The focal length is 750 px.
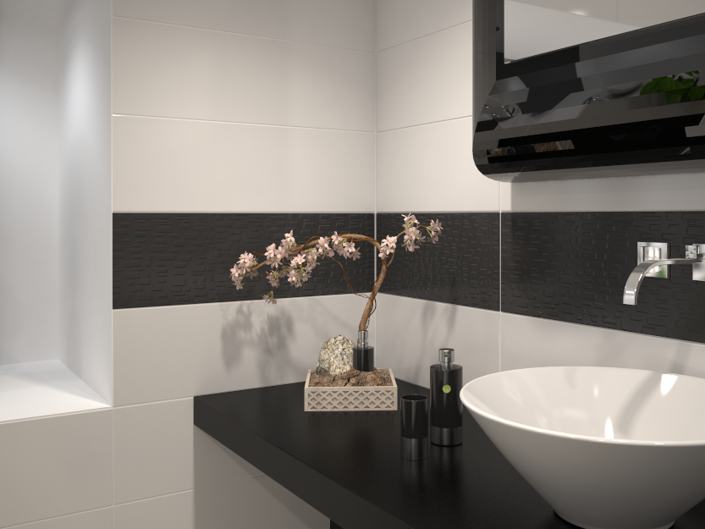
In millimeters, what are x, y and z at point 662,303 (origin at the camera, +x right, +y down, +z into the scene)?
(681, 86, 1637)

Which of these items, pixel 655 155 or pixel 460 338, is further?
pixel 460 338

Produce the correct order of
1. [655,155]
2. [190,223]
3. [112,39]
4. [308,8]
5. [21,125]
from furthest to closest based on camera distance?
[21,125] > [308,8] > [190,223] > [112,39] > [655,155]

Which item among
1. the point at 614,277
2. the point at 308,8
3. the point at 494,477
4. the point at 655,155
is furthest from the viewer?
the point at 308,8

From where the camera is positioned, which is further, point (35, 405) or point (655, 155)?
point (35, 405)

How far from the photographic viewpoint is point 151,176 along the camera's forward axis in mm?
2215

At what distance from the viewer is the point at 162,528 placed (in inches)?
90.5

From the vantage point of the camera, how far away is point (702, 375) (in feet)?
5.13

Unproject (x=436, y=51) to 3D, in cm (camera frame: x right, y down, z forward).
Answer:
(26, -66, 229)

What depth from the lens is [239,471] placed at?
241 centimetres

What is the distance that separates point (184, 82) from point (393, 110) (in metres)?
0.70

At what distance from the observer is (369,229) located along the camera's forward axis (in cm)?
261

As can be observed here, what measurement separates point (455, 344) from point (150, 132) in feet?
3.62

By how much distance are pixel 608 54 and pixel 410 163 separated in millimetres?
1062

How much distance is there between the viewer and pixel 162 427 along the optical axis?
2.28 meters

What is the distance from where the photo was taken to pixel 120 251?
7.16 ft

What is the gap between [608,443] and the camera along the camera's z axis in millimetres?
1120

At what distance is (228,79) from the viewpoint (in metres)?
2.32

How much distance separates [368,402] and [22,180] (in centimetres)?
160

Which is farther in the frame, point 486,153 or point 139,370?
point 139,370

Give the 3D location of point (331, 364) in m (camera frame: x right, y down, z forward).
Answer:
(-0.06, 0.29, 2.25)

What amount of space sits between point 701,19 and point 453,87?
1034mm

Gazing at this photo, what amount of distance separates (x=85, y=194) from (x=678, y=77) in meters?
1.85
